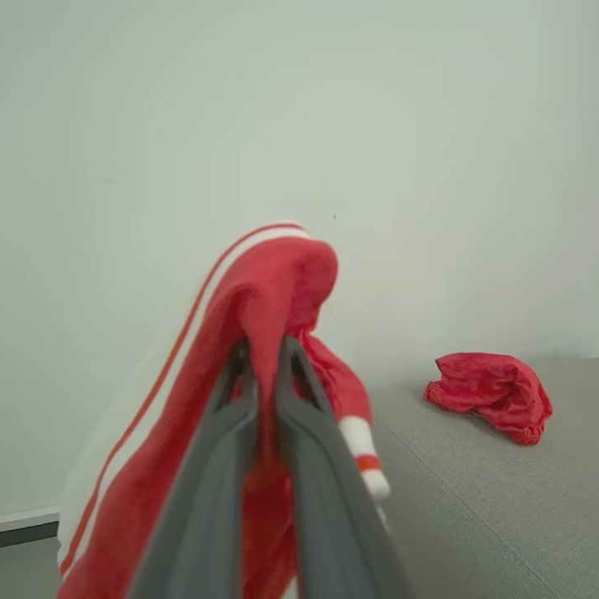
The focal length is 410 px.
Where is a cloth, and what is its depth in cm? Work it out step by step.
Location: (487, 385)
Endpoints: (480, 415), (508, 356)
Span in the image = sqrt((508 - 480)**2 + (415 - 356)**2) = 65 px
Actual span ~ 9.9 cm
Distance from the camera = focal length * actual span / span in the image = 410 * 9.9 / 65 = 62.4 cm
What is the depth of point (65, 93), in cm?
45.6
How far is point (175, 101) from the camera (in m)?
0.505
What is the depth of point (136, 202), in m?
0.538
